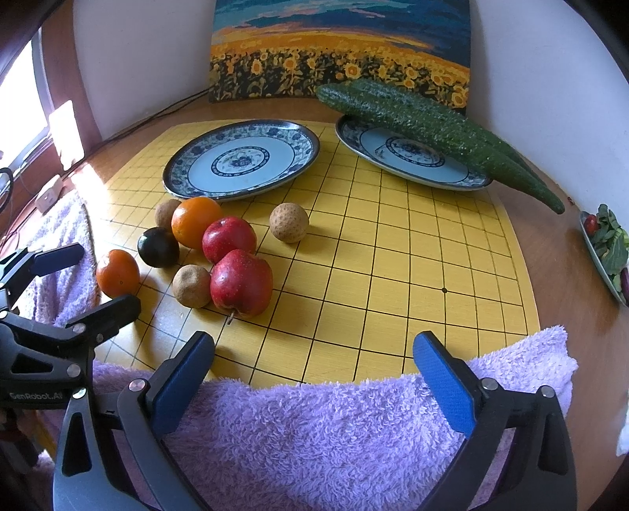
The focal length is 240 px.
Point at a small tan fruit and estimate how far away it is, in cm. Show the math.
Location: (289, 222)
Opposite edges: (269, 222), (308, 222)
Apparent span = 308 - 269 = 39 px
True span ≈ 2.3 cm
Depth = focal length * true span / apparent span = 240 * 2.3 / 39 = 14.2 cm
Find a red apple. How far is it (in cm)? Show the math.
Location: (241, 284)
Opposite edges: (231, 310), (253, 254)
Apparent span = sqrt((253 - 231)^2 + (310 - 254)^2) = 60 px
True span ≈ 2.8 cm
Depth = focal length * true span / apparent span = 240 * 2.8 / 60 = 11.2 cm
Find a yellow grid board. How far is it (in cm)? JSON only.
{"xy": [396, 258], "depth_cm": 14.7}
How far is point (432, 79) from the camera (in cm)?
29.7
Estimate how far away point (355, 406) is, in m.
0.086
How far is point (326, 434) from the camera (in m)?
0.078
